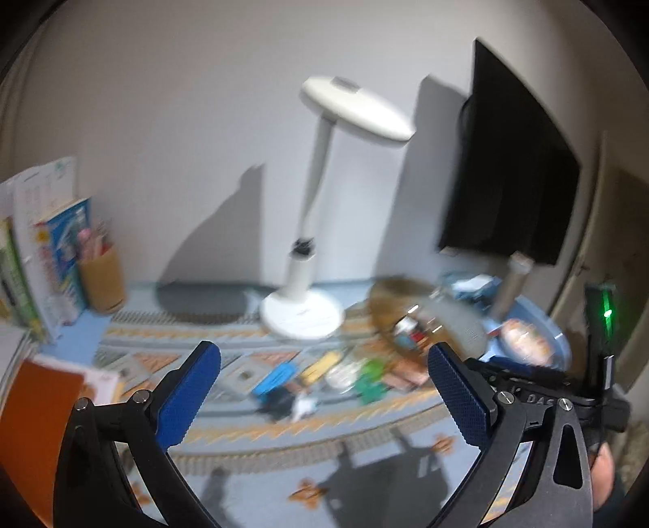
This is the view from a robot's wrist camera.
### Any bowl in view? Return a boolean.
true

